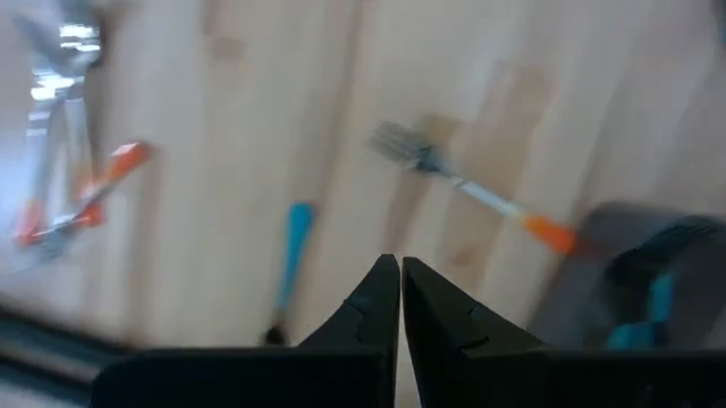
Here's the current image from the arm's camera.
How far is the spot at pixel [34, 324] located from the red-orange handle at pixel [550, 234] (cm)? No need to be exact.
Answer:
I get 49 centimetres.
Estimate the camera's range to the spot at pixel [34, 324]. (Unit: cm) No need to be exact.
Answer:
36 centimetres.
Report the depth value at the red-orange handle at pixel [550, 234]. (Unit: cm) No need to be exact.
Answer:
Roughly 28 centimetres from the viewpoint.
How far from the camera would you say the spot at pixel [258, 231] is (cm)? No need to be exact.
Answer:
Looks like 31 centimetres.
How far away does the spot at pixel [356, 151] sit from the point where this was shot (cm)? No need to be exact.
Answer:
Its depth is about 29 centimetres.
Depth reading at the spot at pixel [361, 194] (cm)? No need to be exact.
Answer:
It's 29 centimetres away.
